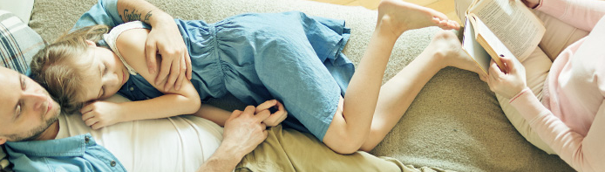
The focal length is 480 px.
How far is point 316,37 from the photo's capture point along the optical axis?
153 cm

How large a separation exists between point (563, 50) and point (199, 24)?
108cm

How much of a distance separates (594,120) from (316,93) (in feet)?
2.18

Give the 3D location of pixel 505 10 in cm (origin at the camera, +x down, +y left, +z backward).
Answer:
(-20, -54, -132)

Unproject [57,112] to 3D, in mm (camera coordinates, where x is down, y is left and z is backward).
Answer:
(68, 638, -1235)

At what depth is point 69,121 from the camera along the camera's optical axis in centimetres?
133

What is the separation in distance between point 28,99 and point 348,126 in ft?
2.72

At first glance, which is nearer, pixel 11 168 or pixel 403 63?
pixel 11 168

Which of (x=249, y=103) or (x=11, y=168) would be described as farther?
(x=249, y=103)

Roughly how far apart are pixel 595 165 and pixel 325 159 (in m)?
0.66

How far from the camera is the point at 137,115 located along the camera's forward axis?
1.33 metres

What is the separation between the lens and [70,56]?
49.2 inches

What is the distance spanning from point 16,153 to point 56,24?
557 mm

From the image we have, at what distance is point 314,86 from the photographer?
1.34 meters

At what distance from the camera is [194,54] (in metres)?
1.43

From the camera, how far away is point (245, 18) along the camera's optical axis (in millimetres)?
1427

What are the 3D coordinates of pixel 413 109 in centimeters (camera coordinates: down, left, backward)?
(7, -34, -151)

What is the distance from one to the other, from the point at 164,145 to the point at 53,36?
2.06ft

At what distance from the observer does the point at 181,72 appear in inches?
52.9

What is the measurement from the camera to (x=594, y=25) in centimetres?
137
